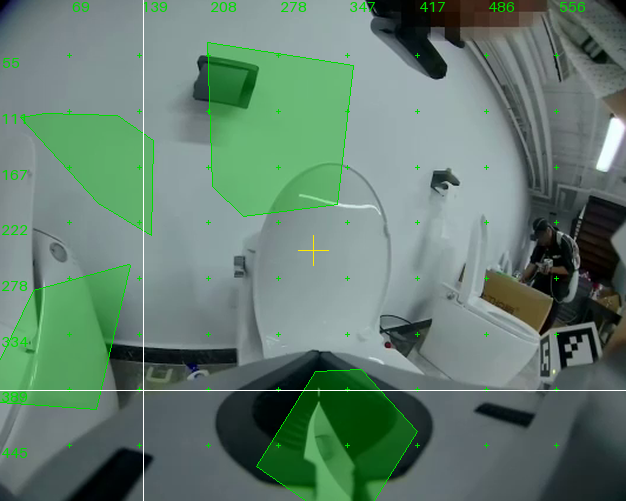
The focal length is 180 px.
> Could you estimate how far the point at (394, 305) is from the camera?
102 cm
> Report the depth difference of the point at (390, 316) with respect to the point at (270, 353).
73 cm
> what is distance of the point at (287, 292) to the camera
36 cm
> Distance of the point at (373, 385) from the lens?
6 cm
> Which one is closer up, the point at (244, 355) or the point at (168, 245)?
the point at (244, 355)
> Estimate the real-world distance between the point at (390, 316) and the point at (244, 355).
97 cm
